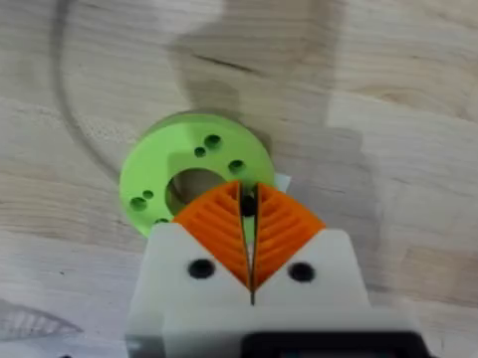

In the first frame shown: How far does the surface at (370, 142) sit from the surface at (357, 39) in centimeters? Approx. 5.9 cm.
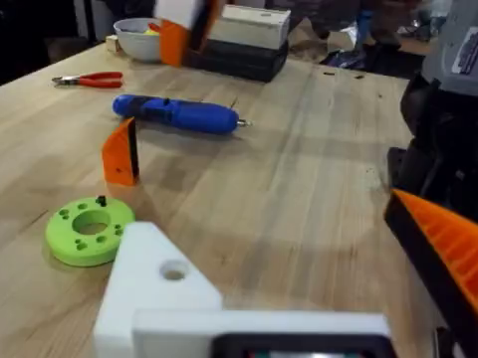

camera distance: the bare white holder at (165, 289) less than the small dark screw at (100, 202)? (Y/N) Y.
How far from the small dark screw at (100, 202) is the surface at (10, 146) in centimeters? Approx. 22.0 cm.
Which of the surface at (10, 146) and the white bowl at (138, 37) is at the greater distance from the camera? The white bowl at (138, 37).
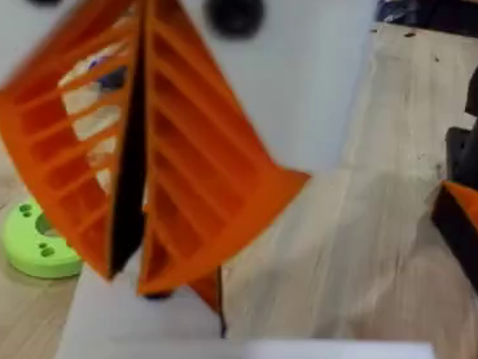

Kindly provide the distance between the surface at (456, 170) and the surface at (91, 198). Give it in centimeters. Approx. 44.4 cm.
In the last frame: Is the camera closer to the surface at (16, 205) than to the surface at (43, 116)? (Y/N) N.
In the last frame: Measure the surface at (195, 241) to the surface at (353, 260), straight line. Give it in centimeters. Approx. 29.2 cm.
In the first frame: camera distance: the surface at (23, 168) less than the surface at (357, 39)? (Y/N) N.
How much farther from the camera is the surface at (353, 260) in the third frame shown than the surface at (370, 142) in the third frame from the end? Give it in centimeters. 18.6 cm.
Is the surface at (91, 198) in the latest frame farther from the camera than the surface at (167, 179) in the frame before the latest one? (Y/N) N.
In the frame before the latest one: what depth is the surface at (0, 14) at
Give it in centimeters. Approx. 226.4 cm.
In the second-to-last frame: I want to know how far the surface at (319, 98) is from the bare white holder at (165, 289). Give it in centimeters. Approx. 68.3 cm.
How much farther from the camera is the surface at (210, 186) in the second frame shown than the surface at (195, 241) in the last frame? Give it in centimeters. 33.7 cm.
